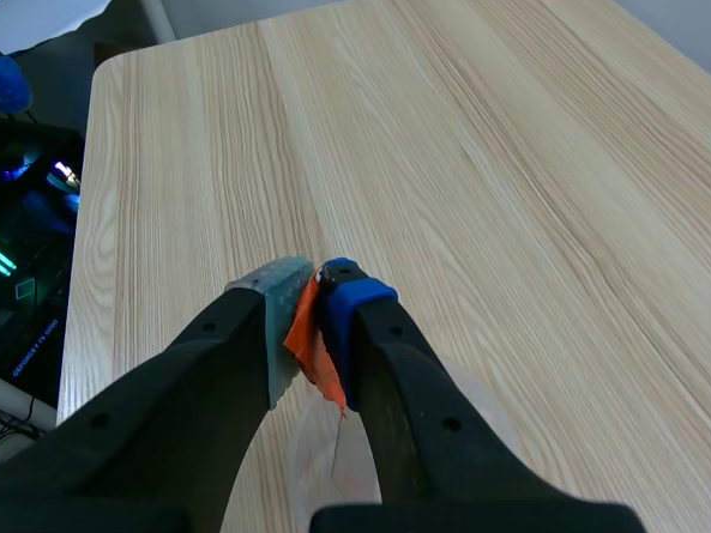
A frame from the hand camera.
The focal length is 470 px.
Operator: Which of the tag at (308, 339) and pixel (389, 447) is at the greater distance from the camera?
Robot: The tag at (308, 339) is deeper.
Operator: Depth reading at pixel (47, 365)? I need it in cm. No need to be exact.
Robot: Approximately 96 cm.
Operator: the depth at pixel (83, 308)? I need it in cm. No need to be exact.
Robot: The depth is 35 cm.
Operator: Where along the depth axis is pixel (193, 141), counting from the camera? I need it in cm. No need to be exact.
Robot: Roughly 45 cm from the viewpoint.
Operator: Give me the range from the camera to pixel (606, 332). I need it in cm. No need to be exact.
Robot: 30 cm or so.
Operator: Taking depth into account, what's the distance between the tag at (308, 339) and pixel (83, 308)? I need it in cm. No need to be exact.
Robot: My estimate is 30 cm.
